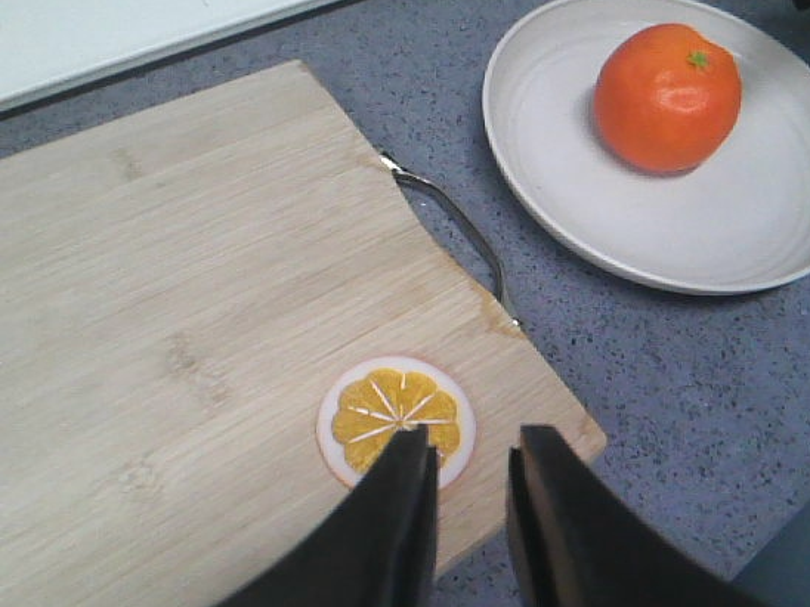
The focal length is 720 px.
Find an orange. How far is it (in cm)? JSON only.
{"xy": [668, 90], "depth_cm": 34.0}
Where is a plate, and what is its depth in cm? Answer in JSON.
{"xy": [766, 211], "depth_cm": 38.2}
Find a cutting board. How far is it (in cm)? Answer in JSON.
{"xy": [212, 250], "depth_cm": 29.9}
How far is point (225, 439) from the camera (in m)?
0.261
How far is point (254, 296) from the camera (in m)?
0.291
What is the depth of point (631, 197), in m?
0.373
